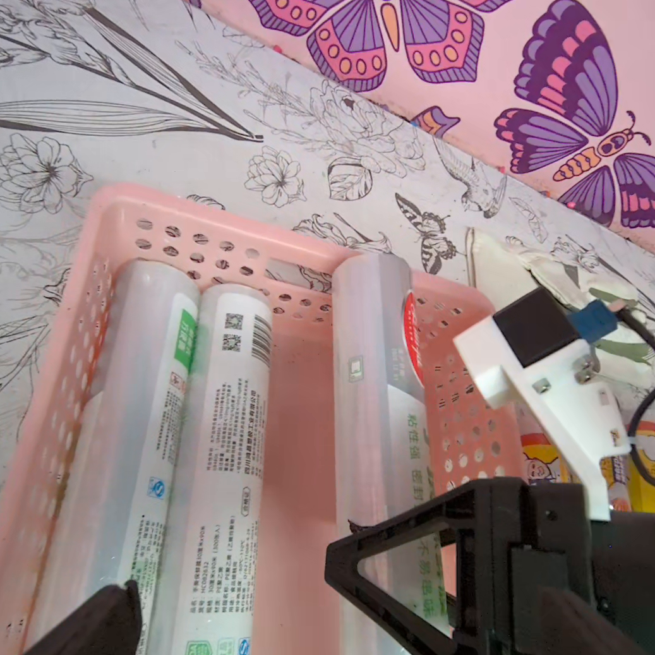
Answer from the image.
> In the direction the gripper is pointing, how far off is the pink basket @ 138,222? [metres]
about 0.173 metres
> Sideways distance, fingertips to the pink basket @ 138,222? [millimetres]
left by 107 millimetres
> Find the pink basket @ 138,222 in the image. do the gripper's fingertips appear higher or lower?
lower
